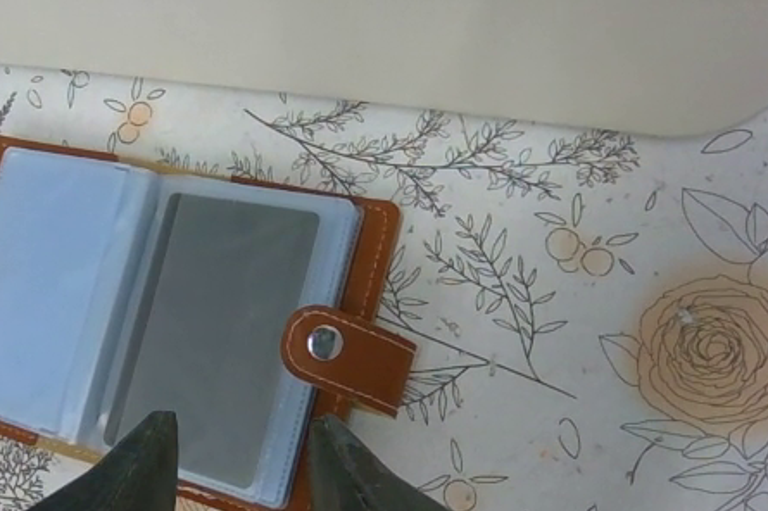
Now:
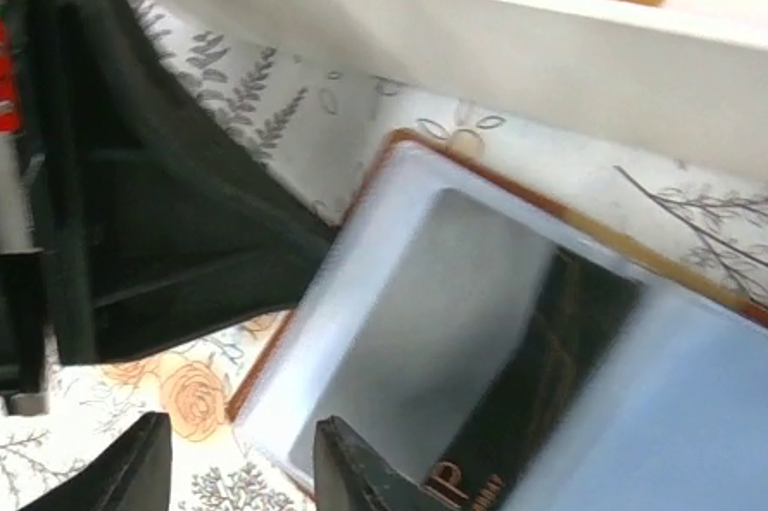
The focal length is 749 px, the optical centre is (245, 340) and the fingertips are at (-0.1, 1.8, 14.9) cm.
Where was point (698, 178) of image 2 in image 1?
[295, 107]
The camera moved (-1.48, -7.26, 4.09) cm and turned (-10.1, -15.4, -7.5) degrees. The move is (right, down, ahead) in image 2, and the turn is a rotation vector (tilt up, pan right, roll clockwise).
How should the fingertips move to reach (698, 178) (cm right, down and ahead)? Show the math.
Match in image 1: (295, 107)
Lens distortion: small
Corrected for the turn = (295, 107) rotated by (10.1, 15.4, 7.5) degrees = (564, -45)
Shift in y = -45 − 178 = -223 px
Pixels from centre = -45 − 340 = -385 px
Depth = (focal length × move down − pixels from centre × move ahead) / shift = (749 × (-7.26) − (-385) × 4.09) / (-223) = (-5437.74 − (-1574.65)) / (-223) = -3863.09 / (-223) = 17.3 cm
Right of the camera = (x − centre x) × depth / focal length = (698 − 245) × 17.3 / 749 = 10.5 cm
Down from the camera = (y − centre y) × depth / focal length = (178 − 340) × 17.3 / 749 = -3.7 cm
Offset = (right, down, depth) − fingertips = (10.5, -3.7, 17.3) − (-0.1, 1.8, 14.9) = (10.6, -5.5, 2.4) cm
If I closed now, would that point be between the fingertips? no
